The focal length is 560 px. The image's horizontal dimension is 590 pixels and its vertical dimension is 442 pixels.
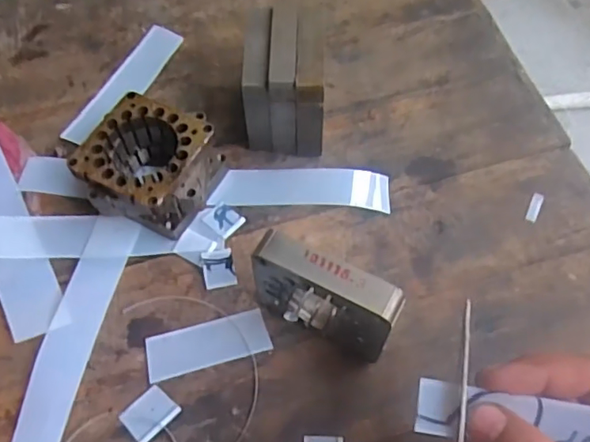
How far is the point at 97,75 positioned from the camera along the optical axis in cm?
42.2

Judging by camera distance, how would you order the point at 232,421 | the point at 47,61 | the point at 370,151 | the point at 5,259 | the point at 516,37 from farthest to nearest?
the point at 516,37 > the point at 47,61 > the point at 370,151 > the point at 5,259 > the point at 232,421

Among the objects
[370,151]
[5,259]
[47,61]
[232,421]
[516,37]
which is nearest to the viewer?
[232,421]

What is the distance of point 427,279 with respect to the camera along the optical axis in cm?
34.0

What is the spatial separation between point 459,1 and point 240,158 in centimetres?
22.7

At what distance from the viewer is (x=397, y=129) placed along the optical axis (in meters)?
0.396

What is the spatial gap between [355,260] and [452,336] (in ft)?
0.236

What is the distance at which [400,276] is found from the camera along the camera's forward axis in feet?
1.118

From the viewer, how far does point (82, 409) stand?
306 millimetres

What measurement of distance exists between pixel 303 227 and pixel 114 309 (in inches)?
4.91

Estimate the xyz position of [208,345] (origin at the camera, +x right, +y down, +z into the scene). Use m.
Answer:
(-0.049, 0.071, 0.320)

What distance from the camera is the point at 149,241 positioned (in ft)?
1.156

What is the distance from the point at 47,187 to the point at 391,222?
0.230m

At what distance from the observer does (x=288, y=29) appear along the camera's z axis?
0.342 meters

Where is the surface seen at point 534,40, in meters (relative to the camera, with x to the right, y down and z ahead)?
(0.588, -0.443, 1.387)

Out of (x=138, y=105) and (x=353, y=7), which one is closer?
(x=138, y=105)

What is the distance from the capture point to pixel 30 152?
391 mm

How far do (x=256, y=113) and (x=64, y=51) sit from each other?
0.624 ft

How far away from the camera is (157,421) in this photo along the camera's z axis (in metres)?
0.301

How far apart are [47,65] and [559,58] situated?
1.266m

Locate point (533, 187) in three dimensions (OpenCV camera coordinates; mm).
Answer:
(156, -22, 369)

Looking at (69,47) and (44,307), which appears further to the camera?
(69,47)

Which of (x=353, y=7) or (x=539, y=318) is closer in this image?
(x=539, y=318)
